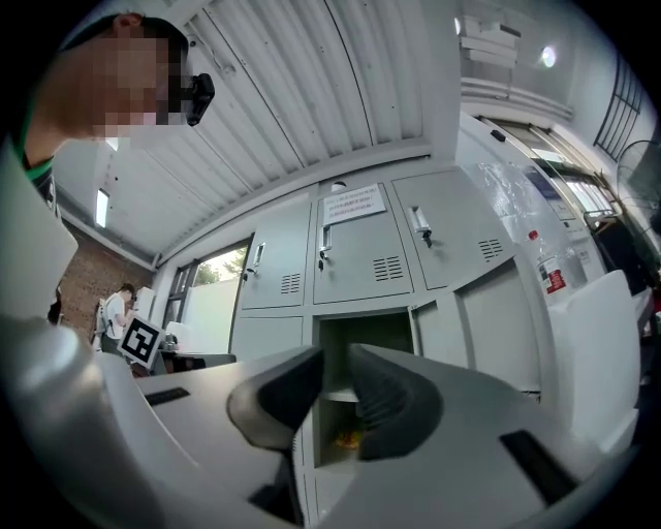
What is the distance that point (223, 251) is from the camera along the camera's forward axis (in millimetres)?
2170

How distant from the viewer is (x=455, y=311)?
8.03 inches

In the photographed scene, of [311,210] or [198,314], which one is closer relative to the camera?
[311,210]

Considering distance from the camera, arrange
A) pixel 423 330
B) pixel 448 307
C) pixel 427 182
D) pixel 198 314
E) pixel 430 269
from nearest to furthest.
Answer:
1. pixel 448 307
2. pixel 423 330
3. pixel 430 269
4. pixel 427 182
5. pixel 198 314

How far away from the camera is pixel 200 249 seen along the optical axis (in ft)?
7.22

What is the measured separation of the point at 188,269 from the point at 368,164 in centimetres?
367.0

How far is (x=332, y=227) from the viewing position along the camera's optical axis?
0.52m

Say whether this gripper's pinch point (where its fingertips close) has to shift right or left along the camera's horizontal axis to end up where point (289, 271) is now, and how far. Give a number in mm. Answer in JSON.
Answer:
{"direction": "left", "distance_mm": 137}

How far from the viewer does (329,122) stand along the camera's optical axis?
3.580 feet

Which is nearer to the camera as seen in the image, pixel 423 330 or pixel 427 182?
pixel 423 330

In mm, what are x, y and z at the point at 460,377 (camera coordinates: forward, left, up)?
(47, -53, -46)

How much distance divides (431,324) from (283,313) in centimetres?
38.8

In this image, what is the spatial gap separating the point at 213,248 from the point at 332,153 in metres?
2.29

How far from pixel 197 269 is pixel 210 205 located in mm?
1379

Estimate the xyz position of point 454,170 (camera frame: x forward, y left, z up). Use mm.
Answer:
(443, -455, 364)

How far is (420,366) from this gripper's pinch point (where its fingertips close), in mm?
66

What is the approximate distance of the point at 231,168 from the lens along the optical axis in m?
1.39

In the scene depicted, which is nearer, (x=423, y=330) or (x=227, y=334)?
(x=423, y=330)

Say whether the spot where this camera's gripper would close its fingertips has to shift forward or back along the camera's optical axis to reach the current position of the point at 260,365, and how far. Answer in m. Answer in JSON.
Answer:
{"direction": "back", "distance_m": 0.036}

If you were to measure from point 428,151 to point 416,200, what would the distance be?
1.23 meters

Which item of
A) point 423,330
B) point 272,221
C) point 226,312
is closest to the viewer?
point 423,330

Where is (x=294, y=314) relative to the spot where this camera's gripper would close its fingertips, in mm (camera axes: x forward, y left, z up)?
(319, 103, -80)

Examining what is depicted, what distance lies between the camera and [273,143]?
47.93 inches

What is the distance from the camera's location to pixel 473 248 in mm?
325

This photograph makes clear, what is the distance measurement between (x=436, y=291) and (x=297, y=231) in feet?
1.59

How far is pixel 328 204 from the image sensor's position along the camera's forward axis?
57.4cm

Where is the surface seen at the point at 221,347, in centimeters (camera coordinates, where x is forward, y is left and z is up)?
(143.0, 127.0, -90.4)
